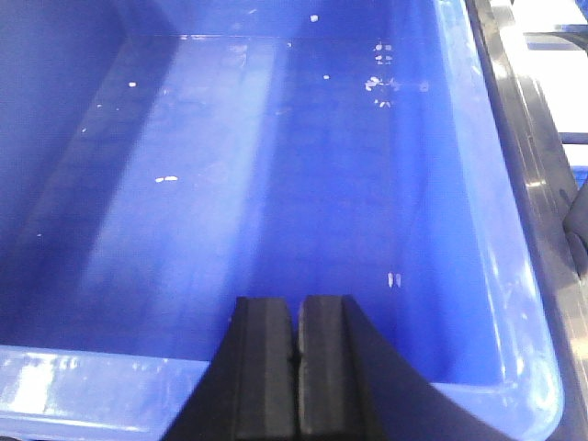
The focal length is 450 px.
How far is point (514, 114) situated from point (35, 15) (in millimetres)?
439

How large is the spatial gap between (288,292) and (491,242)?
20.0 centimetres

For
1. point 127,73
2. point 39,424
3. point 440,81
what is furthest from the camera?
point 127,73

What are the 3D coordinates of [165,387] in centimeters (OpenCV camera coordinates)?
(-3.9, 5.6, 14.0)

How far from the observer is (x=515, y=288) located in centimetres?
15.6

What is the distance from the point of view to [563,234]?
33.7 cm

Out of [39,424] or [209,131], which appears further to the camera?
[209,131]

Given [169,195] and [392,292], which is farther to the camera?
[169,195]

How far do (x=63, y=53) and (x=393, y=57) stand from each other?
1.098ft

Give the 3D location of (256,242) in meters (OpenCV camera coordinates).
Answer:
(-0.030, 0.030, 0.373)

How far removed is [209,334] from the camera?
327 millimetres

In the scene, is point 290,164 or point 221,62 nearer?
point 290,164

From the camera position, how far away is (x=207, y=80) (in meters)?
0.51

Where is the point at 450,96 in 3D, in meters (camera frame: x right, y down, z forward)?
(0.075, -0.052, 0.221)

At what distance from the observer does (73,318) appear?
0.34 meters

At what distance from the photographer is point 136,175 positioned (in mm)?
424

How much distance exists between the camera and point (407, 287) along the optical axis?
315 millimetres

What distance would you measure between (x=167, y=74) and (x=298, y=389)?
19.28 inches

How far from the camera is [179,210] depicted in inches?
15.60

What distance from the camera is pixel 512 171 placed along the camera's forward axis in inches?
15.25

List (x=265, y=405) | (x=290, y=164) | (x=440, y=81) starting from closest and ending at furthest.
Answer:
(x=265, y=405), (x=440, y=81), (x=290, y=164)

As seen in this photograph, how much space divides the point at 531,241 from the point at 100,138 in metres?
0.40

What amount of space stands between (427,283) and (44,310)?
10.91 inches
